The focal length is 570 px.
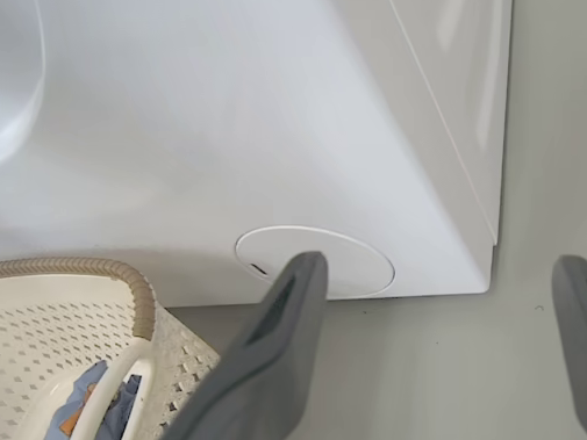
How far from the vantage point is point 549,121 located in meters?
0.434

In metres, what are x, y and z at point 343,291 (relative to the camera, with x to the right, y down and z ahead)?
(0.037, 0.051, 0.407)

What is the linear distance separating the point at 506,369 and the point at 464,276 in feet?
0.226

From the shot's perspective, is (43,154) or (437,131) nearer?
(437,131)

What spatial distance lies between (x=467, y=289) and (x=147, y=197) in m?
0.203

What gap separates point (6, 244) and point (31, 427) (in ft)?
0.622

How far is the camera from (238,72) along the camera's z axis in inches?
9.34

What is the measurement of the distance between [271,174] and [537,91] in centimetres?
28.5

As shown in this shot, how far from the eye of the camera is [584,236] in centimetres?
36.9

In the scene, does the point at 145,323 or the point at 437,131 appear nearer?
the point at 437,131

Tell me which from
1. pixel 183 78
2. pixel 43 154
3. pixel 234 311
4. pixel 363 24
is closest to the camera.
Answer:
pixel 363 24

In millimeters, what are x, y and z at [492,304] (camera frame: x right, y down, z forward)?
(138, 60, 383)

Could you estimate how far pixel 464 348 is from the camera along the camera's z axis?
0.379 meters

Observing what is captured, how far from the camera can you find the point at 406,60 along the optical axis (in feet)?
0.840

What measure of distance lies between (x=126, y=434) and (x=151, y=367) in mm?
36

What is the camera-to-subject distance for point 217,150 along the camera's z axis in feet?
0.953

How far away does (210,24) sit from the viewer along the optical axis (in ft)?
0.718

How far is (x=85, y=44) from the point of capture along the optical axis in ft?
0.811

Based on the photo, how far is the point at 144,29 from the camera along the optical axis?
0.757ft

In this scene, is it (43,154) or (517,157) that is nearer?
(43,154)

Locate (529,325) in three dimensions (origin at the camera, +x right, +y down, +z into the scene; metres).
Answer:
(0.156, 0.072, 0.361)

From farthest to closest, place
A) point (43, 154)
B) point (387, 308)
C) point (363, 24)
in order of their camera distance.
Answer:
point (387, 308) > point (43, 154) > point (363, 24)

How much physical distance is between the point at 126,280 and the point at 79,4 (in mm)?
194
